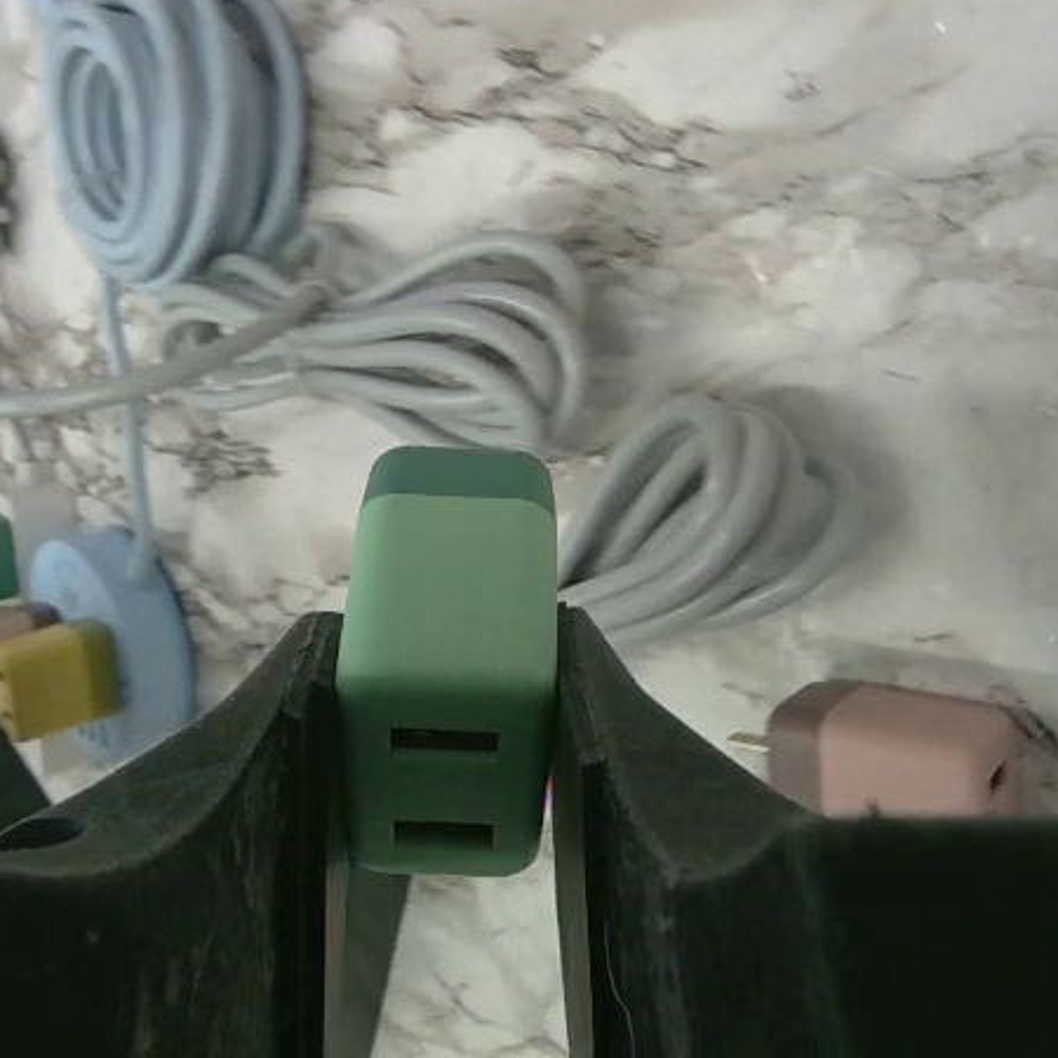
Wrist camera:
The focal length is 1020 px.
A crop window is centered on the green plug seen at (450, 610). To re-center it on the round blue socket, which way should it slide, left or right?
Left.
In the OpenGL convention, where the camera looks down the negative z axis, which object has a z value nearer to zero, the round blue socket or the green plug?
The green plug.
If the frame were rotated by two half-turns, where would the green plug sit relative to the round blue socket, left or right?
Right.
